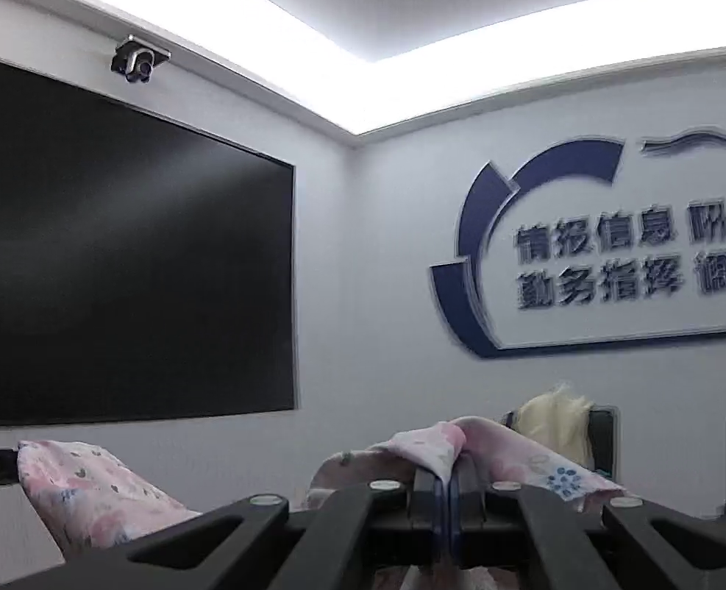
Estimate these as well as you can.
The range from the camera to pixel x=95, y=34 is two hundred twenty centimetres.
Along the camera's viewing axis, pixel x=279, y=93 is two hundred ninety-eight centimetres out.
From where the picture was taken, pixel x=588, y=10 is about two hundred forty-one centimetres away.
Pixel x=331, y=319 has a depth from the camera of three hundred thirty-two centimetres.
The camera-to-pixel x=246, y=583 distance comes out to seven centimetres.
